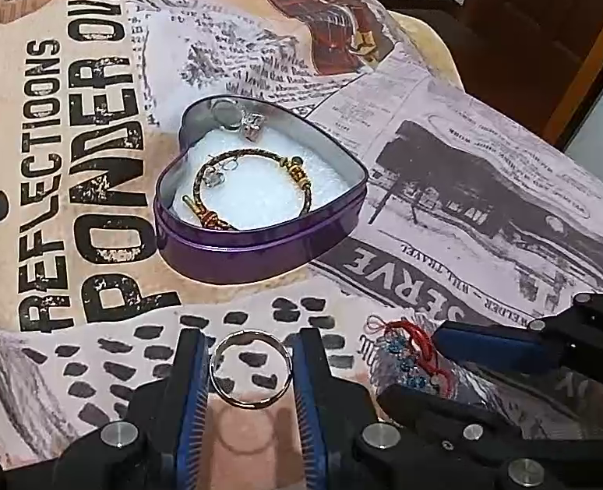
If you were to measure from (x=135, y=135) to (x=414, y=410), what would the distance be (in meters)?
0.19

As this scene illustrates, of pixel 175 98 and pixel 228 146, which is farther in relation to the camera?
pixel 175 98

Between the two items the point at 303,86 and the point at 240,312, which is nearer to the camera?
the point at 240,312

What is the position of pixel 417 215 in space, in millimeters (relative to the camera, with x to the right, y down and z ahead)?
(64, -16, 261)

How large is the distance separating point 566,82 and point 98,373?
78.65 inches

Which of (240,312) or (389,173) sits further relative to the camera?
(389,173)

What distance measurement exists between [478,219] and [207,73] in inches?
7.61

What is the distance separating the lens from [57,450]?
0.13 meters

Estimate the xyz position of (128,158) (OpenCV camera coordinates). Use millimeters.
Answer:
(-90, -45, 237)

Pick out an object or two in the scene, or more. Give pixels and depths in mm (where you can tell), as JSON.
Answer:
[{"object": "gold-brown bracelet", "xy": [245, 155]}, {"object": "purple heart-shaped tin", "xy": [174, 237], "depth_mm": 199}, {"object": "thin silver ring", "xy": [215, 373]}]

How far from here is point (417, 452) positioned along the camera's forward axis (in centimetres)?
7.7

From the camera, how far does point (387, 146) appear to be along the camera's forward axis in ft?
0.97

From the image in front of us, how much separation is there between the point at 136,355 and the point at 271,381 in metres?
0.05

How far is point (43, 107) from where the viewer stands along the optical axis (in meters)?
0.25

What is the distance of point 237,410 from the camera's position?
0.568 ft

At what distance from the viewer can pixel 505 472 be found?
72 mm

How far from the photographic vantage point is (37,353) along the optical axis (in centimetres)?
16.4

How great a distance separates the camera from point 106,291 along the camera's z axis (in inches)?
7.79
